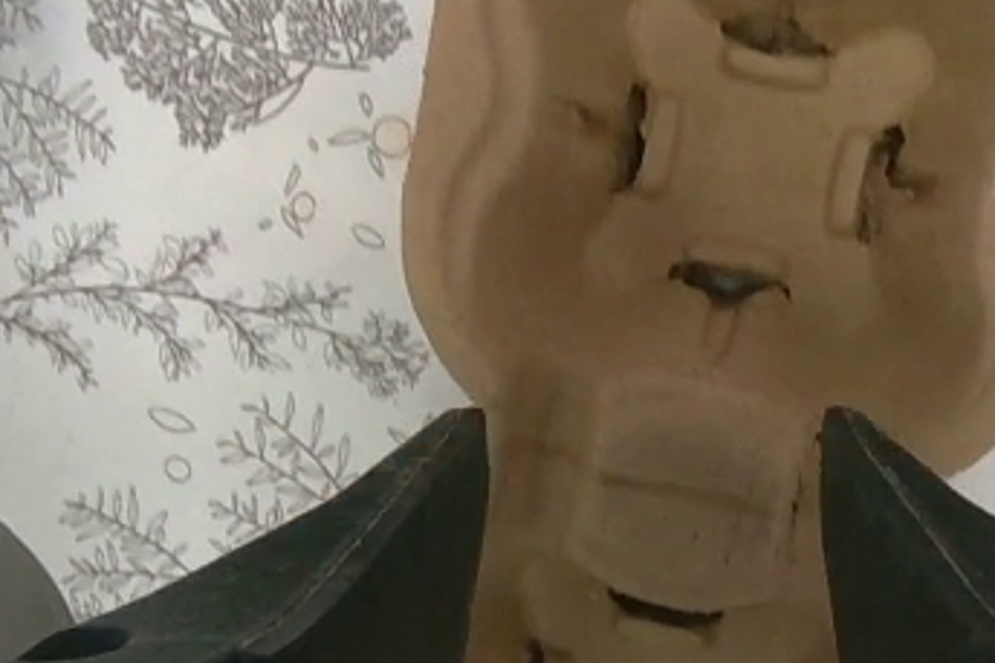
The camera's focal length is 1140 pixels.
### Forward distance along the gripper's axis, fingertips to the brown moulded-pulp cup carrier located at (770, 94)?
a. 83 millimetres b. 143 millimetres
a

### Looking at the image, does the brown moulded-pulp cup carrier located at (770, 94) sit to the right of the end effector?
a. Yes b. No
a

